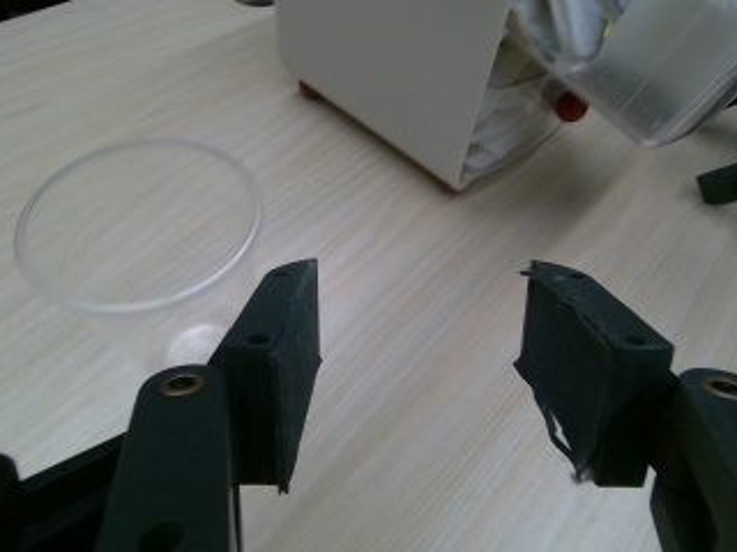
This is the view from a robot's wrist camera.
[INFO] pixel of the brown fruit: No brown fruit in view.
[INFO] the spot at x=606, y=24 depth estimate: 19.0 centimeters.
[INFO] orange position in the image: Orange not visible.
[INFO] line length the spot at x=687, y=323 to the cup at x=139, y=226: 26.4 centimeters.
